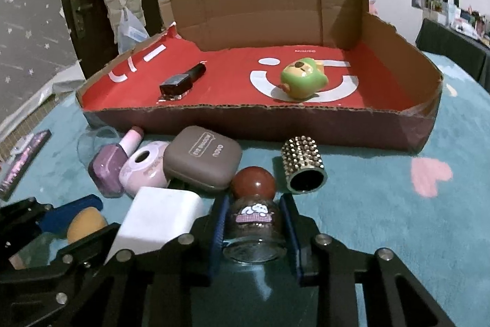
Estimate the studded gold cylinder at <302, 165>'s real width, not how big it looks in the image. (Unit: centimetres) Roughly 2.4 cm
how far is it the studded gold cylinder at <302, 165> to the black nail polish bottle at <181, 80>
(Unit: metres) Roughly 0.187 m
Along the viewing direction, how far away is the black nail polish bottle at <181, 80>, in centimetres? Roughly 23.6 cm
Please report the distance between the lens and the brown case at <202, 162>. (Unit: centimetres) Roughly 12.6 cm
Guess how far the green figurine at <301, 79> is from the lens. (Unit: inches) Roughly 7.3 in
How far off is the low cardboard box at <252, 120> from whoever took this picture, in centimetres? Roughly 14.7 cm
